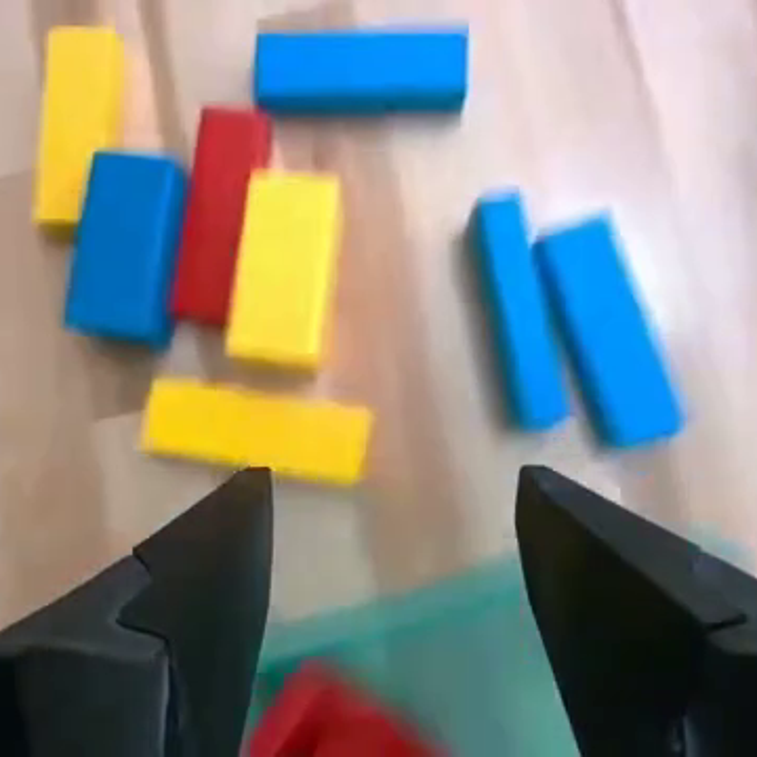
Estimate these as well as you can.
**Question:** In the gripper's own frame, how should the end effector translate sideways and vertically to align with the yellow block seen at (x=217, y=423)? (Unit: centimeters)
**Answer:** Left by 4.7cm, then down by 3.7cm.

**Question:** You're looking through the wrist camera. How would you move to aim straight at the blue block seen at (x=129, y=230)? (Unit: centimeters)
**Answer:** Left by 7.6cm, then up by 2.4cm.

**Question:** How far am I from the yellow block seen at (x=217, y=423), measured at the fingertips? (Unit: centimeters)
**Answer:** 12.9cm.

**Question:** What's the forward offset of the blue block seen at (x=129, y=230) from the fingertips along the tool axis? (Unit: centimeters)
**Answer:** 13.2cm.

